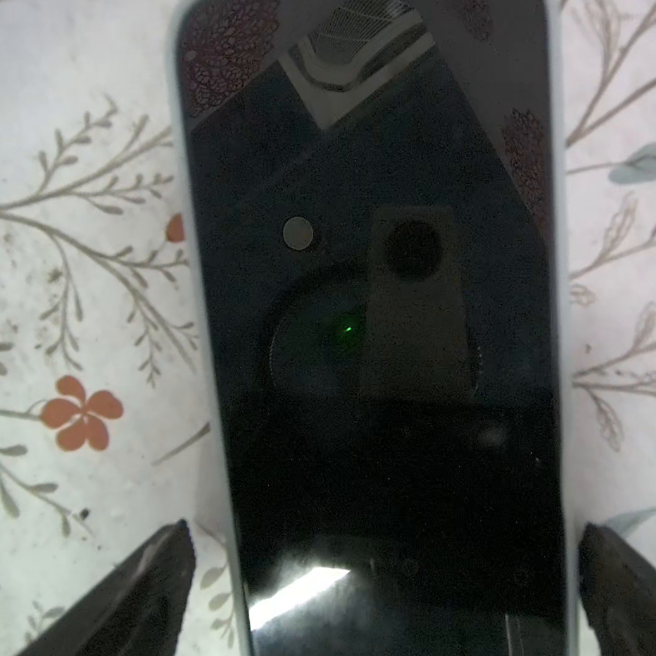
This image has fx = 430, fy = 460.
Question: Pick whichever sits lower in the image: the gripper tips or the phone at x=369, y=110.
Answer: the gripper tips

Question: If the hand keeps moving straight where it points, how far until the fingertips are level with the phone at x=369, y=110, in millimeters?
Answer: 27mm

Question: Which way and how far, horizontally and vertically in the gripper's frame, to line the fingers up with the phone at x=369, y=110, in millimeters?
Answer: left by 3mm; up by 83mm

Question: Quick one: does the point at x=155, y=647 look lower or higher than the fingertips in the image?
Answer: lower

